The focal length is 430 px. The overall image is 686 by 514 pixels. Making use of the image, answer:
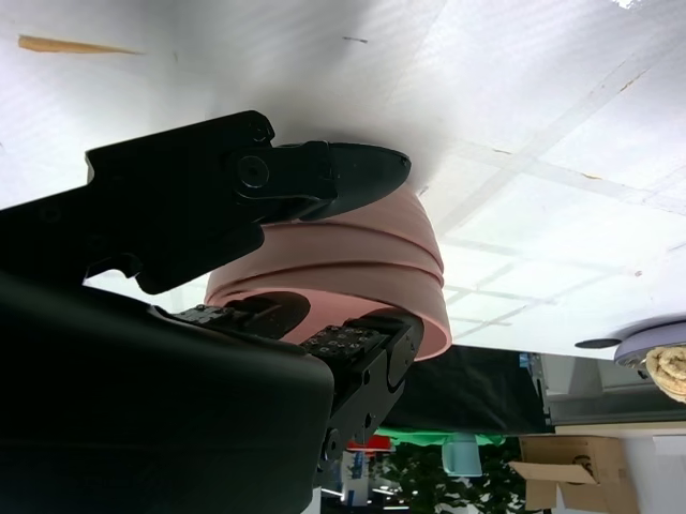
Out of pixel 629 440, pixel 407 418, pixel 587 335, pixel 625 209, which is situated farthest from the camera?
pixel 629 440

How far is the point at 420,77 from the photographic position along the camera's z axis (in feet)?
0.596

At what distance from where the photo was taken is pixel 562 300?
461mm

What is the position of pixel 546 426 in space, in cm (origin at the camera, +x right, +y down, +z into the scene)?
(47.9, 40.1, 100.5)

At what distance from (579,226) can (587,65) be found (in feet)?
0.535

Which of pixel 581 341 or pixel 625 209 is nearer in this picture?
pixel 625 209

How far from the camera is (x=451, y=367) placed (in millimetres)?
950

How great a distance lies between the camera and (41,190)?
263 millimetres

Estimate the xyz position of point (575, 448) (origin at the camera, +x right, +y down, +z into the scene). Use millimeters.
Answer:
(1025, 844, 1872)

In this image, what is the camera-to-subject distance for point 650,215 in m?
0.297

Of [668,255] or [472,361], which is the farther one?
[472,361]

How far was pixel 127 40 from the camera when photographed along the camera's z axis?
163 mm

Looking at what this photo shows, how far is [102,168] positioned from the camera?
0.250ft

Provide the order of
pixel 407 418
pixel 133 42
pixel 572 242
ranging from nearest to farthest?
1. pixel 133 42
2. pixel 572 242
3. pixel 407 418

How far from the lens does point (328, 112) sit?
20.2 centimetres

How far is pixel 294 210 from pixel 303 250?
0.049 m

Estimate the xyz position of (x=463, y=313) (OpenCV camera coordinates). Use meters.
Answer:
(0.144, 0.066, 0.519)

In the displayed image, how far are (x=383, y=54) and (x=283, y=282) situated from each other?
0.331ft

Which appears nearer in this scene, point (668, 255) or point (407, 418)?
point (668, 255)

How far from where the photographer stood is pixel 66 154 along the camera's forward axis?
22.9 centimetres

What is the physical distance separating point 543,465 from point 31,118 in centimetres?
223.2

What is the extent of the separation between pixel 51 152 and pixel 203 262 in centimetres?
19.9

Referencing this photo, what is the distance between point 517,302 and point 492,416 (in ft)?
1.940
